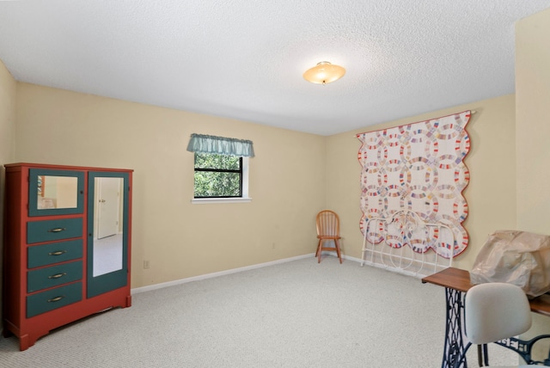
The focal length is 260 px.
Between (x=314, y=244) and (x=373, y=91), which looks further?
(x=314, y=244)

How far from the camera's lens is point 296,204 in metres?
4.87

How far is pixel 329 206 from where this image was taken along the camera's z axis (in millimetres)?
5262

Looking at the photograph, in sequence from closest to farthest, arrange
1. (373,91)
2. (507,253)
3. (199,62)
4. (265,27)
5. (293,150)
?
1. (507,253)
2. (265,27)
3. (199,62)
4. (373,91)
5. (293,150)

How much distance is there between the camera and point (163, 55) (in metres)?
2.13

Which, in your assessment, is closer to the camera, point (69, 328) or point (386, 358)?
point (386, 358)

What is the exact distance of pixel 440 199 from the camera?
3.60 meters

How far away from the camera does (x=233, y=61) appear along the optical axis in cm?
224

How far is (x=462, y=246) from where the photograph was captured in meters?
3.40

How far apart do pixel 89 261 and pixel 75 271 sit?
0.44ft

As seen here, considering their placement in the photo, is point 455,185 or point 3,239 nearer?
point 3,239

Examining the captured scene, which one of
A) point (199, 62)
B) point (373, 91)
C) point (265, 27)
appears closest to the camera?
point (265, 27)

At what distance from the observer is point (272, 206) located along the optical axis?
4.57 meters

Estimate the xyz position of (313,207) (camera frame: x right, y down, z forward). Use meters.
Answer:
(0.75, 0.46, 5.12)

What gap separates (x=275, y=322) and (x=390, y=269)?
2.42 m

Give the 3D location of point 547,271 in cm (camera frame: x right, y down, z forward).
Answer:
(145, 46, 139)

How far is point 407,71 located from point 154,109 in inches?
118

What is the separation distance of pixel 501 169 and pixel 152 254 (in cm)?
442

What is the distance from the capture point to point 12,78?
8.27 ft

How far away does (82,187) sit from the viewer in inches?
99.1

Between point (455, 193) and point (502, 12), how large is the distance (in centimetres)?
241

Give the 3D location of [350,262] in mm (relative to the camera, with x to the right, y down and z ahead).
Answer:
(1329, 1390, 4625)

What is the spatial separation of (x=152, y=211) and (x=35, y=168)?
1.34 meters
